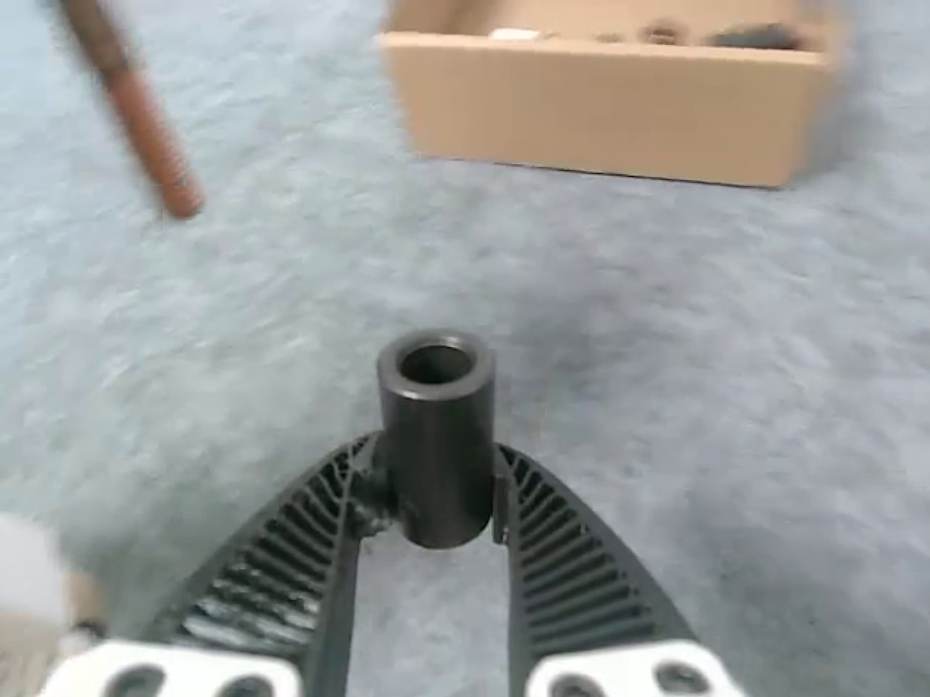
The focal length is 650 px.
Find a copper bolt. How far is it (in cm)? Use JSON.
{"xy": [138, 118], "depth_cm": 13.5}
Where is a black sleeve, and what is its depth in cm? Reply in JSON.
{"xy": [438, 421], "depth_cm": 11.0}
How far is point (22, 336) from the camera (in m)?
0.31
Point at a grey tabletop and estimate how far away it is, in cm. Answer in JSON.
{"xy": [727, 365], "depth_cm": 26.1}
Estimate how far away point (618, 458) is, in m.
0.25
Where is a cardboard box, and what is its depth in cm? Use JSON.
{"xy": [611, 102], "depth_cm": 29.2}
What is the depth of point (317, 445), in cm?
26.5
